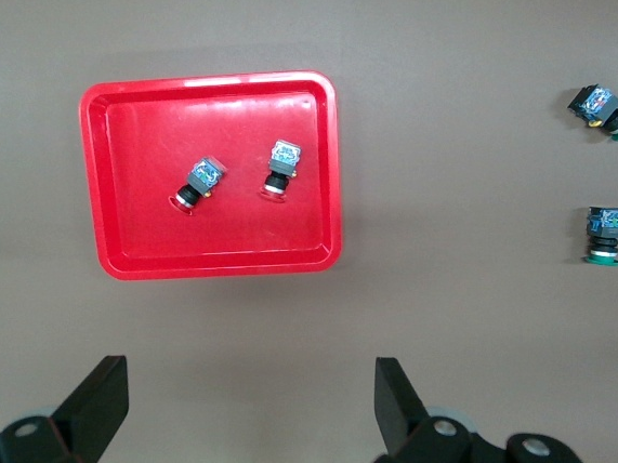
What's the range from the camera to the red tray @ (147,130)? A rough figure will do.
About 22 in.
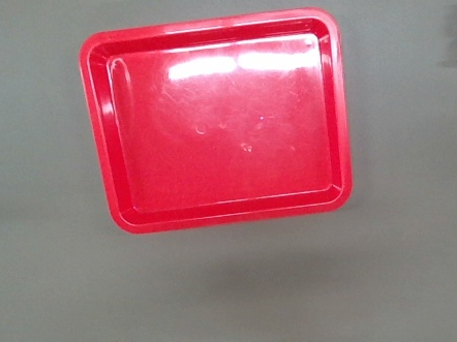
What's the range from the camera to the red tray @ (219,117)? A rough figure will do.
About 22 in.
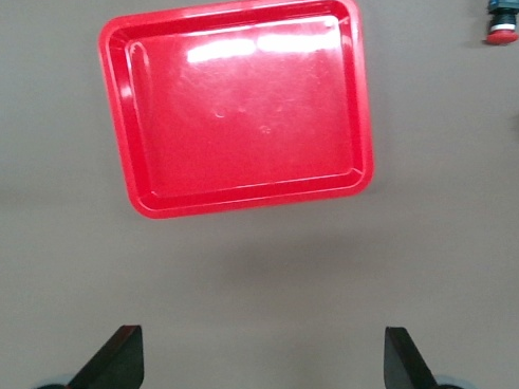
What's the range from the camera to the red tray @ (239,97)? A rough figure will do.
About 22 in.
